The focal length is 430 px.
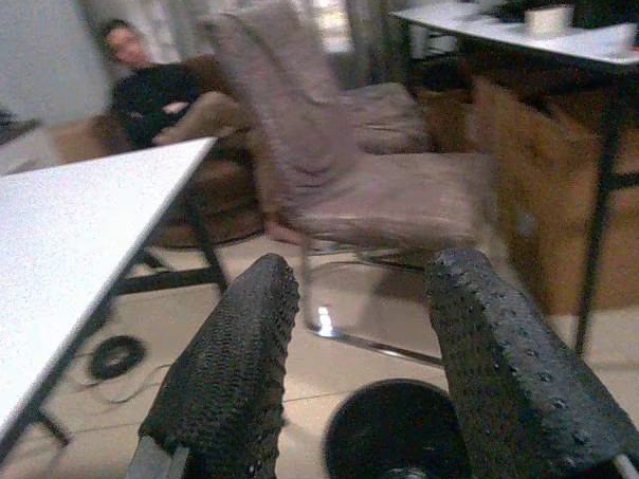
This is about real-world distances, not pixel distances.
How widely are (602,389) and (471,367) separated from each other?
0.83 inches

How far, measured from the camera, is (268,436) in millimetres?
70

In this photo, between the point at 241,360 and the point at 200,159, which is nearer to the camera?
the point at 241,360

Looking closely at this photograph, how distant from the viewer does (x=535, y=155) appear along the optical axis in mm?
1081

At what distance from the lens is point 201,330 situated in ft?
0.23

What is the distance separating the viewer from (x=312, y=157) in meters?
1.10

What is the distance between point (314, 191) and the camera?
43.06 inches

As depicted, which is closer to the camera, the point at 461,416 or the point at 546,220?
the point at 461,416

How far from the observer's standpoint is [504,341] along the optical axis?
0.210 feet

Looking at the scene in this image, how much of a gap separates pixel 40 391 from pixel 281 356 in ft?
1.07

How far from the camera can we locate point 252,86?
97.3cm

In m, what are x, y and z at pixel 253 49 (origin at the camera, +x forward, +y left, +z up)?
(1.010, 0.156, 0.447)

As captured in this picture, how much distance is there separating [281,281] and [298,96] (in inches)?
42.59

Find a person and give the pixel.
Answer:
(158, 85)

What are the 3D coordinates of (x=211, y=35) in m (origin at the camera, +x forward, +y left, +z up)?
(0.939, 0.237, 0.446)

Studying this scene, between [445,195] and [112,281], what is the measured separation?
0.75 m

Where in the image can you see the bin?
(397, 436)

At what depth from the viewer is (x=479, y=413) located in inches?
2.88

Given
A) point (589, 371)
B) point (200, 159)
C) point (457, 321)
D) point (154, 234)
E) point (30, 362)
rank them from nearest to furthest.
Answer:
point (589, 371), point (457, 321), point (30, 362), point (154, 234), point (200, 159)

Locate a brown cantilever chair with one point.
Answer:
(343,143)
